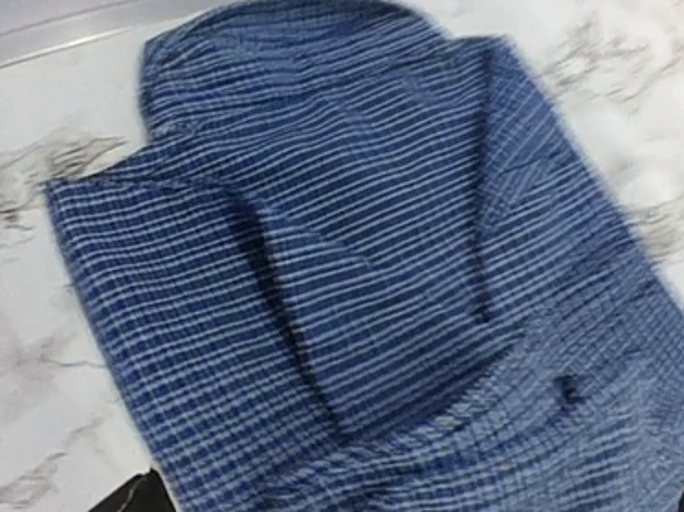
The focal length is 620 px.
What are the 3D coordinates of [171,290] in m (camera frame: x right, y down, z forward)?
(-0.070, 0.015, 0.247)

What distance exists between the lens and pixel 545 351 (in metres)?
0.285

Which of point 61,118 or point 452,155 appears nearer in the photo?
point 61,118

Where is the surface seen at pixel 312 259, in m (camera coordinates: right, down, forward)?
(-0.013, 0.002, 0.267)

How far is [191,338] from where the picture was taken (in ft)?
0.796

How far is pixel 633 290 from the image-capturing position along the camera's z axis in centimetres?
31.8

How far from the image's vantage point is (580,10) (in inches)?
16.54

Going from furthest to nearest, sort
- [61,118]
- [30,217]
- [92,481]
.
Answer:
[61,118] > [30,217] > [92,481]

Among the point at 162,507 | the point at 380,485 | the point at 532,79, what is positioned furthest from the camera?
the point at 532,79

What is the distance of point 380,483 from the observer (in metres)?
0.208

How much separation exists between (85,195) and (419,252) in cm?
15.4

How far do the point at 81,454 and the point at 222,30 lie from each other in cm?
21.2

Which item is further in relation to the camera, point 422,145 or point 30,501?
point 422,145

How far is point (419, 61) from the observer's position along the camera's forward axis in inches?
13.19

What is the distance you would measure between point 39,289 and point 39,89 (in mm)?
104

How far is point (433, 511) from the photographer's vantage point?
0.207 m

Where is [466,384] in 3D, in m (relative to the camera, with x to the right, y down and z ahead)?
(0.054, 0.057, 0.267)

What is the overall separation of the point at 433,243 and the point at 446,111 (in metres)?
0.081

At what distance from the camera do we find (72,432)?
0.779 ft

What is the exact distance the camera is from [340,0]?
1.082 feet

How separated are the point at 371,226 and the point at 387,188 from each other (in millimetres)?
24

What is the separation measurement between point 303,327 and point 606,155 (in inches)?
9.33

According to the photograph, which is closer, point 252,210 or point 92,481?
point 92,481
